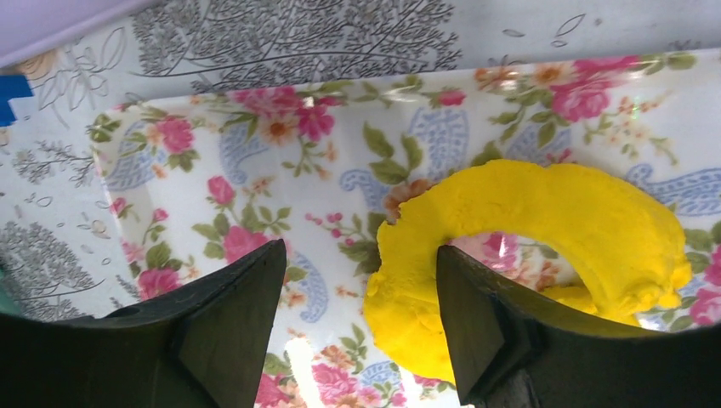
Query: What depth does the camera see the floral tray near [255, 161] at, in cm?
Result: Close to 15.7 centimetres.
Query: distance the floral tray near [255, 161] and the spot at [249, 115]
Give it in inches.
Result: Just about 0.8 inches.
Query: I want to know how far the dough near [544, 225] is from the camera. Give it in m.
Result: The camera is 0.132 metres from the dough near [544, 225].
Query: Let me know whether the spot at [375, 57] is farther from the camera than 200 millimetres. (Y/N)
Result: N
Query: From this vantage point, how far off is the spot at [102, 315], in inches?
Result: It's about 8.4 inches away.
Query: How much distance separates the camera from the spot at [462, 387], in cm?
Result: About 11.1 centimetres from the camera.
